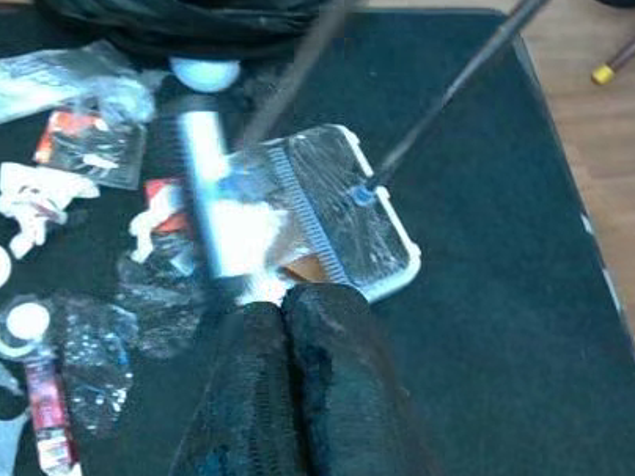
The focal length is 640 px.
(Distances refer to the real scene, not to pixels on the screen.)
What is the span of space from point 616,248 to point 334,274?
45.0 centimetres

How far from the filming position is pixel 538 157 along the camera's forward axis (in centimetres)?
96.2

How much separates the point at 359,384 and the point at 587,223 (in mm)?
948

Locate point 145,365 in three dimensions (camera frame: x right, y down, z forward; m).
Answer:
(-0.194, 0.143, 0.705)

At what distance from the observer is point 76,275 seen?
2.346 feet

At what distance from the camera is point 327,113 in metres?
0.886

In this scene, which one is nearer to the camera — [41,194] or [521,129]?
[41,194]

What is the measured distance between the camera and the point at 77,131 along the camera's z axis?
2.527 ft

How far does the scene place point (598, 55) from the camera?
1079mm

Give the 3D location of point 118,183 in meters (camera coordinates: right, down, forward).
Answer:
(-0.247, -0.068, 0.767)

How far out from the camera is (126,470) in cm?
66.2

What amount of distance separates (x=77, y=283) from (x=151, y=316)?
0.094 metres

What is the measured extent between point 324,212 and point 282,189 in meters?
0.068

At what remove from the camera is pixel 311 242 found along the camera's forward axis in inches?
29.80

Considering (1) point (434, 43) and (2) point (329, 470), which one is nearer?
(2) point (329, 470)

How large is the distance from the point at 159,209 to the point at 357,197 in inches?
9.46

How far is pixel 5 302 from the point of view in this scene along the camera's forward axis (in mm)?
683

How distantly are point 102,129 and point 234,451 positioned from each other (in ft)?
2.555

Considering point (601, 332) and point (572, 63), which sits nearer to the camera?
point (601, 332)

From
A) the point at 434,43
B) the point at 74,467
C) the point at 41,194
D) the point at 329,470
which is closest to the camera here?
the point at 329,470

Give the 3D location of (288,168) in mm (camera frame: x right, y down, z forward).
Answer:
(-36, -84, 772)

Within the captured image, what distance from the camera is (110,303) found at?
2.336ft

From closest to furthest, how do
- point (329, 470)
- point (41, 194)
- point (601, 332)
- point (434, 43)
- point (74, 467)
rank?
point (329, 470), point (74, 467), point (41, 194), point (601, 332), point (434, 43)
